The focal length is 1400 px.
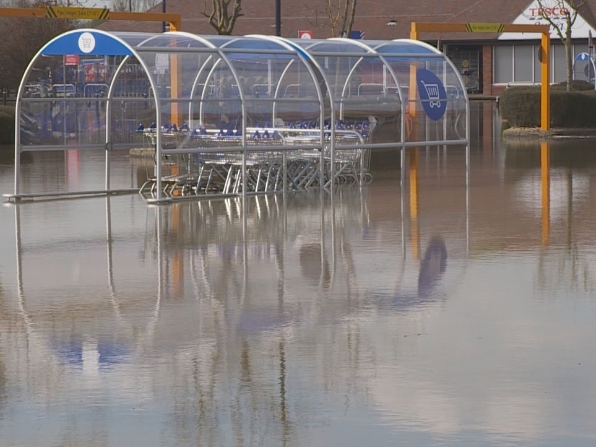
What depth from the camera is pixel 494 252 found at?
12.5m

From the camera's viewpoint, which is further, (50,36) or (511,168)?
(50,36)

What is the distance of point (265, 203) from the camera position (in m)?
17.7

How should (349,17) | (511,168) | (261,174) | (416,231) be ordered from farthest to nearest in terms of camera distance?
(349,17), (511,168), (261,174), (416,231)

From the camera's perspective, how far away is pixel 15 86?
5473 cm

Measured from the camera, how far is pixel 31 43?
173ft

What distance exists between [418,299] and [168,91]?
10636 mm

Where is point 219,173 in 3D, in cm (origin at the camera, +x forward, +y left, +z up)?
(1903, 106, 68)

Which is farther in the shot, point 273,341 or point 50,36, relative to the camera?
point 50,36

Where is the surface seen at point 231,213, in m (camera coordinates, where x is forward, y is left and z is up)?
(16.49, 0.78, 0.12)

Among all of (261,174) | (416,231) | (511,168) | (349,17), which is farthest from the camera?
(349,17)

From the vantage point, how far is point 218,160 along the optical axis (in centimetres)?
1861

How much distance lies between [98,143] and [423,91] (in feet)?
17.7

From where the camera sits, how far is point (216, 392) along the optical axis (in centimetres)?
727

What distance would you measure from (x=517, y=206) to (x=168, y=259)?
5.71m

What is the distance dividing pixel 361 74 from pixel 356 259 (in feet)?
31.1

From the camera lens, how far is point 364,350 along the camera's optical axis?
830 centimetres

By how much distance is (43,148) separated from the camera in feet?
62.4

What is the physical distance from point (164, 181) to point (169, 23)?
9.91 m

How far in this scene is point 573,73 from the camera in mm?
60783

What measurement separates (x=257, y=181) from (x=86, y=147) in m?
2.59

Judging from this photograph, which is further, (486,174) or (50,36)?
(50,36)

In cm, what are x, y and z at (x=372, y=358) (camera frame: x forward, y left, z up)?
(806, -43, -78)
